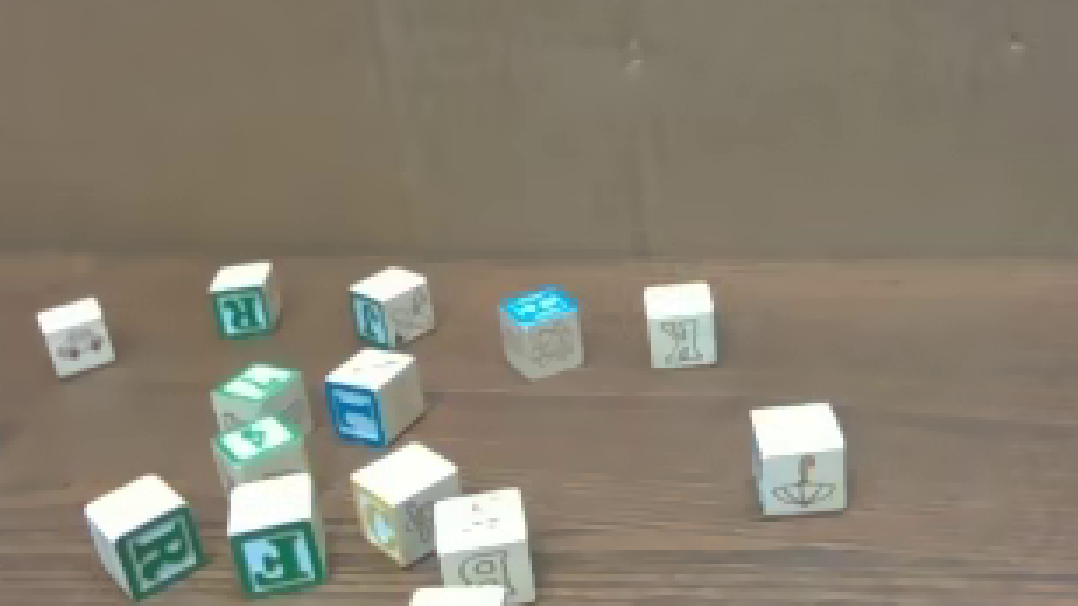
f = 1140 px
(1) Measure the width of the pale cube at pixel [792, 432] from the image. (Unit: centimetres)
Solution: 3.2
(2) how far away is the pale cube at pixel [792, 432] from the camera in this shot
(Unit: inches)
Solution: 16.2
